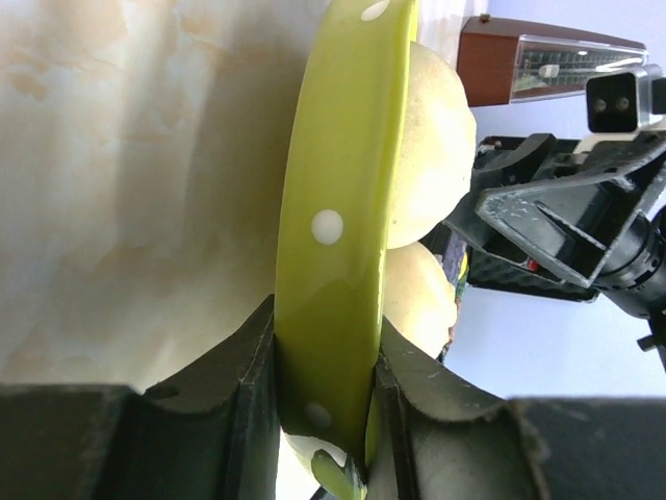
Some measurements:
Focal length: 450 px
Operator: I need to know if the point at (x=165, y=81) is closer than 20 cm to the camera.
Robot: Yes
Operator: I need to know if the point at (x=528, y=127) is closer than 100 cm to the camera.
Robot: Yes
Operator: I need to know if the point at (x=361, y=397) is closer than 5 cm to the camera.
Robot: No
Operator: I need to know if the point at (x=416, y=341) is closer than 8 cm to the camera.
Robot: No
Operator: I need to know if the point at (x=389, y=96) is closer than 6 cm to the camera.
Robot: No
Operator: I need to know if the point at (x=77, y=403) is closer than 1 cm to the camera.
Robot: No
